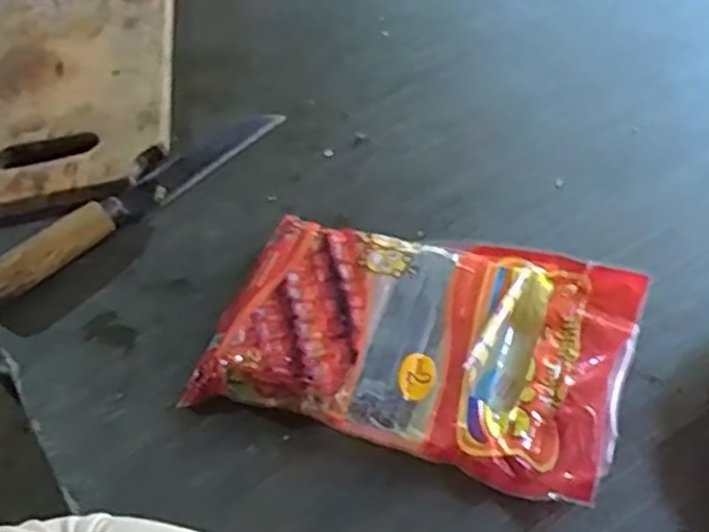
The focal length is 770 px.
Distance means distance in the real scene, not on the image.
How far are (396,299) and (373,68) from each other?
0.804ft

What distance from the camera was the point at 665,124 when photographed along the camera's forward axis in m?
0.545

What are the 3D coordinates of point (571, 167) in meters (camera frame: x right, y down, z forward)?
(0.150, -0.068, 0.533)

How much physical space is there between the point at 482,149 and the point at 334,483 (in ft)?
0.856

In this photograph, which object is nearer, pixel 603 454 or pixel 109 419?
pixel 603 454

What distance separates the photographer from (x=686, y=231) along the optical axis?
1.595ft

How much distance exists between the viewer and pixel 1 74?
2.243ft

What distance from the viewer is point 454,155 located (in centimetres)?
54.9

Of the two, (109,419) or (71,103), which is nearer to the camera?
(109,419)

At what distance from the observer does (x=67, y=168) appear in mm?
586

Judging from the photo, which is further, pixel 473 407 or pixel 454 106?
pixel 454 106

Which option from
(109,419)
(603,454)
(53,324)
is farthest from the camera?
(53,324)

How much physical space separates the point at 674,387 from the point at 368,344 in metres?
0.175

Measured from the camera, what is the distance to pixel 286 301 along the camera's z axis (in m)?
0.461

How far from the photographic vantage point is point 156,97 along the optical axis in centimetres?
63.2

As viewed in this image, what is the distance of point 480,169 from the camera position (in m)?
0.538

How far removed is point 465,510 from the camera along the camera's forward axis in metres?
0.392

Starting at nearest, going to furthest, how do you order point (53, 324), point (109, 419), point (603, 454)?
1. point (603, 454)
2. point (109, 419)
3. point (53, 324)

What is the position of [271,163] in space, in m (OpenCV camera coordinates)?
(-0.058, -0.072, 0.575)

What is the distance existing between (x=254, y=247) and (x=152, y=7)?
296 mm

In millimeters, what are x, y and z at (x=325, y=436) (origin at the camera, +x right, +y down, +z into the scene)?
(-16, 97, 433)

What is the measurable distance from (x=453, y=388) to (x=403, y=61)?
1.041 ft

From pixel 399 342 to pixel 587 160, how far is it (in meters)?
0.199
